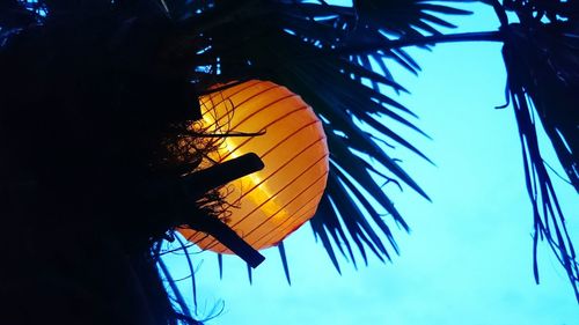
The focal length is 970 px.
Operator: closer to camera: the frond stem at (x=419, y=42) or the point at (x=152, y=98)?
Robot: the point at (x=152, y=98)
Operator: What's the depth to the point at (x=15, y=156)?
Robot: 1.64m
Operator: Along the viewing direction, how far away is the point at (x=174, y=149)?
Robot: 1.83m
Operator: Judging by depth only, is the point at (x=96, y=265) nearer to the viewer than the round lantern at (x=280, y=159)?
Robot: yes
